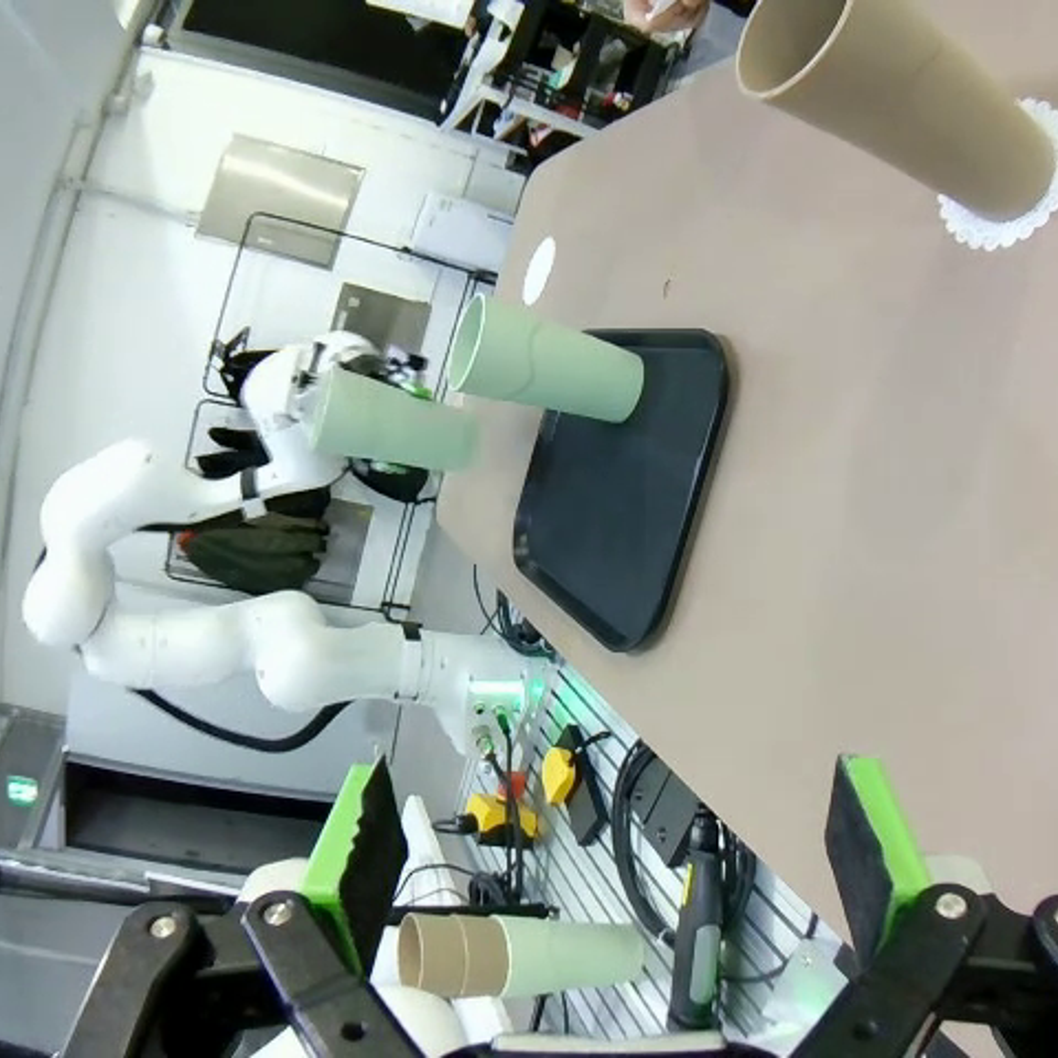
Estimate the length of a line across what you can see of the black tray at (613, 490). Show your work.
Physical span ~ 26.4 cm
Edges: (575, 618), (659, 330)
Span in the image = sqrt((659 - 575)**2 + (618 - 330)**2) = 300 px
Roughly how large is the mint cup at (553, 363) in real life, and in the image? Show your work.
Physical span ~ 17.1 cm
Edges: (455, 339), (641, 386)
Span in the image = sqrt((641 - 455)**2 + (386 - 339)**2) = 192 px
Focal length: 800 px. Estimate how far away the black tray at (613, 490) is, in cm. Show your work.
Depth = focal length * physical span / span in the image = 800 * 26.4 / 300 = 70.4 cm
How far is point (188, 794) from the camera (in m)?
5.125
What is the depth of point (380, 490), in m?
4.272
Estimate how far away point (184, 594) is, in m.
4.158
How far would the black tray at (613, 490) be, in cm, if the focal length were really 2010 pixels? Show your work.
Depth = focal length * physical span / span in the image = 2010 * 26.4 / 300 = 176.9 cm
